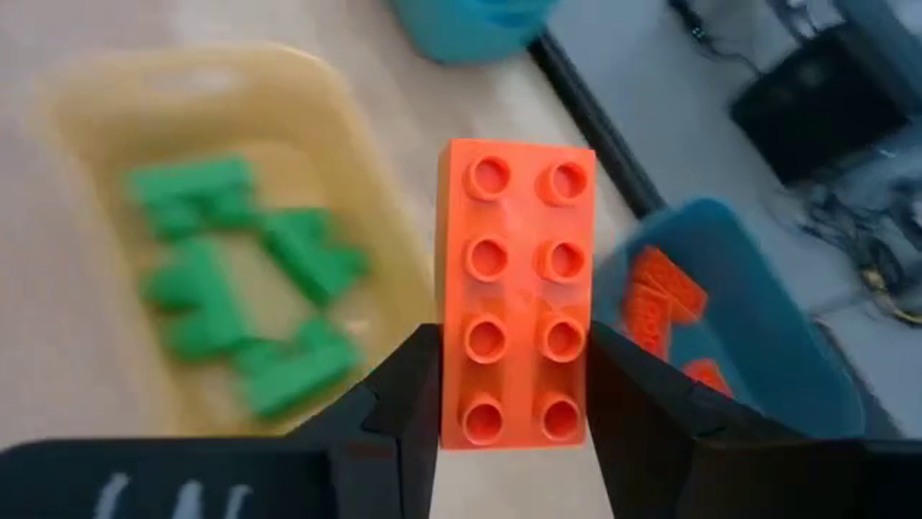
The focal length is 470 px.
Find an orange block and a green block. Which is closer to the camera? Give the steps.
Orange block: at (513, 247), depth ≈ 9.6 cm
Green block: at (188, 289), depth ≈ 23.6 cm
Compare the depths: 9.6 < 23.6
Answer: orange block
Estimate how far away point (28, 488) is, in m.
0.04
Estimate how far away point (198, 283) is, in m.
0.24
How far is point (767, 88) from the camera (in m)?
1.99
